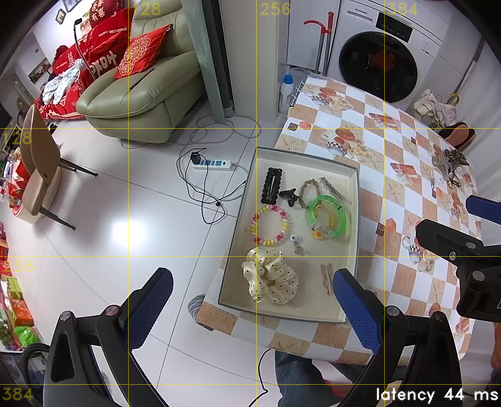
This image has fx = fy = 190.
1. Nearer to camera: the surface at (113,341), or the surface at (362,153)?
surface at (113,341)
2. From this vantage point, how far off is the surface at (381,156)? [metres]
0.389
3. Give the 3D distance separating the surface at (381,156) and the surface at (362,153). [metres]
0.061
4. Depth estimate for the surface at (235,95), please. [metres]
1.028
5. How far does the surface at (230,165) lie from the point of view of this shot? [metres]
1.025
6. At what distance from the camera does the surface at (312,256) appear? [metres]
0.317
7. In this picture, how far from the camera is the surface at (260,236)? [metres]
0.331
